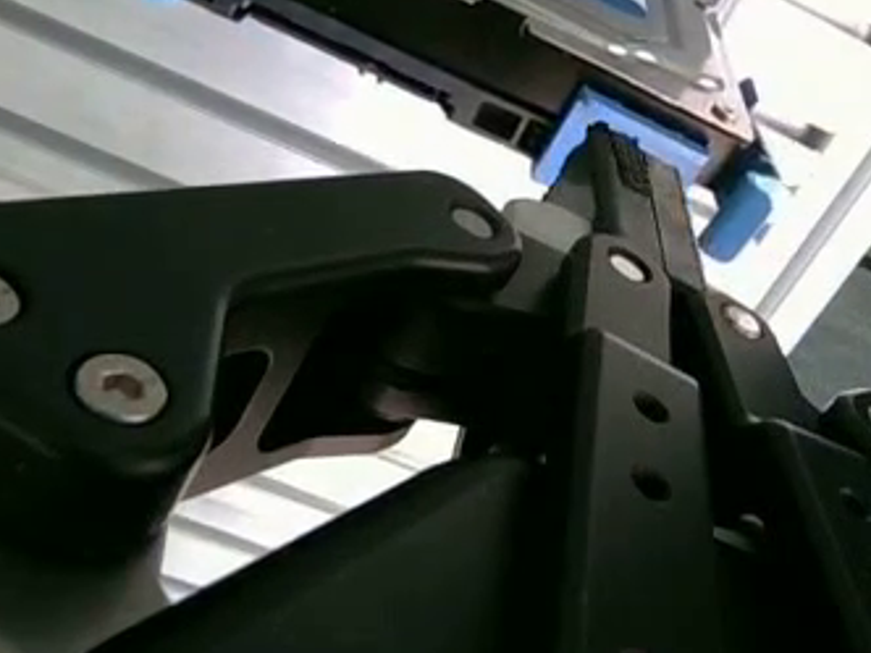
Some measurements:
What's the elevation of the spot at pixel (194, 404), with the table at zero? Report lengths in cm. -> 26.4 cm
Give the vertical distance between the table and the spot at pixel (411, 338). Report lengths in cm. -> 23.4 cm
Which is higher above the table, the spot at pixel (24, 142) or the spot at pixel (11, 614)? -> the spot at pixel (11, 614)
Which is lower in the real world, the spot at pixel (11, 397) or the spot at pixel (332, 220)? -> the spot at pixel (332, 220)
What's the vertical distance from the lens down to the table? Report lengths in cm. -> 32.4 cm
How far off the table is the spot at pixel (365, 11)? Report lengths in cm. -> 15.3 cm
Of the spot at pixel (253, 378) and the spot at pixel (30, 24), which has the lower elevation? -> the spot at pixel (30, 24)
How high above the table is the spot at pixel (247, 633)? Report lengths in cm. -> 28.1 cm
